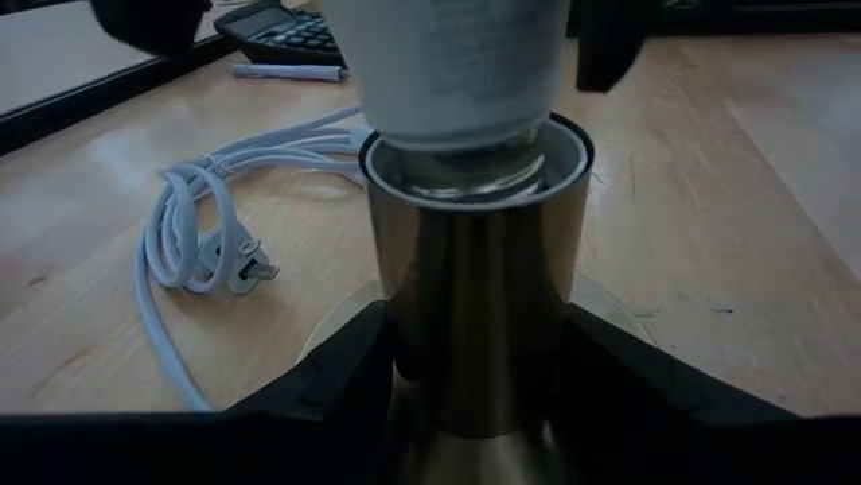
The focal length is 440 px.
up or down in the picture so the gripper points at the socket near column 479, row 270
up
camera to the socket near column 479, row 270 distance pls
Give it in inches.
2.9
